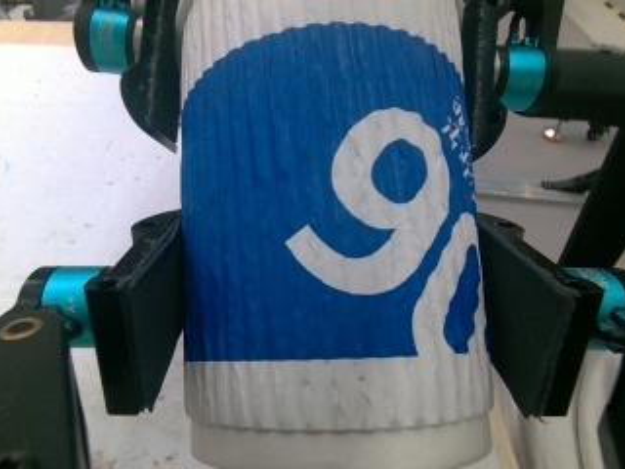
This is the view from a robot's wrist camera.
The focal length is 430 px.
Euclidean distance the spot at (217, 22) to the paper cup at pixel (334, 243): 4.8 cm
nearer item, the spot at (538, 133) vs the spot at (217, 22): the spot at (217, 22)
deeper object, the spot at (141, 24) vs the spot at (374, 393): the spot at (141, 24)
Euclidean distance the spot at (393, 407) to the spot at (235, 239): 3.6 cm
the paper cup at pixel (334, 243) depth: 6.9 cm
camera depth of the spot at (567, 337): 7.2 cm
dist the spot at (374, 393) to the spot at (567, 337): 3.4 cm
lens-to-spot at (235, 239) distance: 7.1 cm
